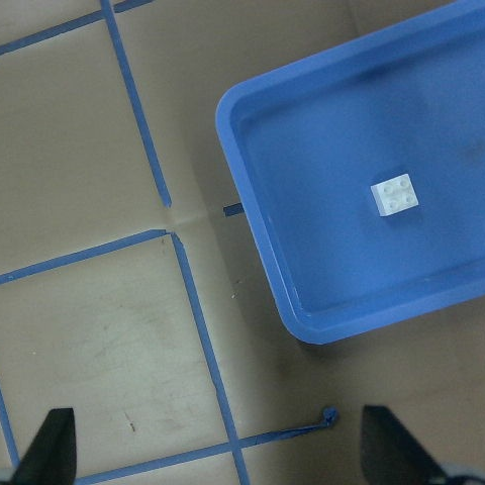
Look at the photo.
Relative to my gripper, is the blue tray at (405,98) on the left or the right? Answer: right
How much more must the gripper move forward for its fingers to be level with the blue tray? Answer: ~33.4 cm
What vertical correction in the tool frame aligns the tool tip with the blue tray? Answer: 16.8 cm up
